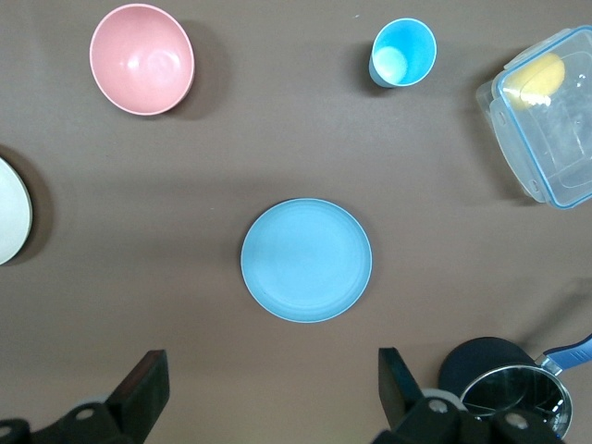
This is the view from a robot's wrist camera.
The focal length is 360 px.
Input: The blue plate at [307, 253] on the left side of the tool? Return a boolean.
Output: false
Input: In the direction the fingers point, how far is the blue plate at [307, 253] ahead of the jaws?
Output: 40.2 centimeters forward.
